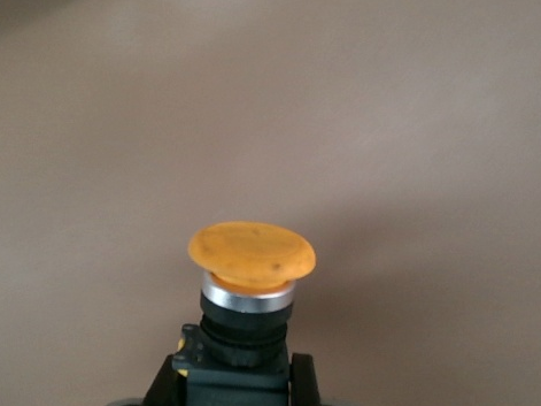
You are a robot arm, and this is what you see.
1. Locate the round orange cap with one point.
x=250, y=255
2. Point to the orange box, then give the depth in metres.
This image doesn't seem to have an orange box in it.
